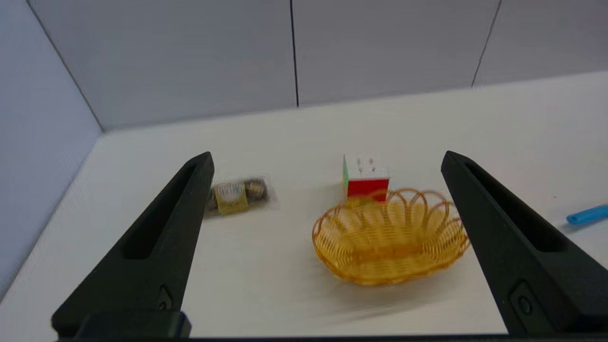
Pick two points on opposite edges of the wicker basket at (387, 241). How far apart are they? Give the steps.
Actual size ≈ 10.1 cm
Edge pixels: (381, 202), (400, 282)
Apparent size = √((400 - 381)² + (282 - 202)²) = 82 px
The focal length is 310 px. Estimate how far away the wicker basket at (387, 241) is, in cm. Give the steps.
Depth = focal length · actual size / apparent size = 310 · 10.1 / 82 = 38.2 cm
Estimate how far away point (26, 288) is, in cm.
36.8
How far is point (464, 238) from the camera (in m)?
0.343
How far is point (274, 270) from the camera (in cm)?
37.2
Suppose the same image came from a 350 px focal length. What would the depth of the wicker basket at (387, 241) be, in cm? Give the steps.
Depth = focal length · actual size / apparent size = 350 · 10.1 / 82 = 43.1 cm
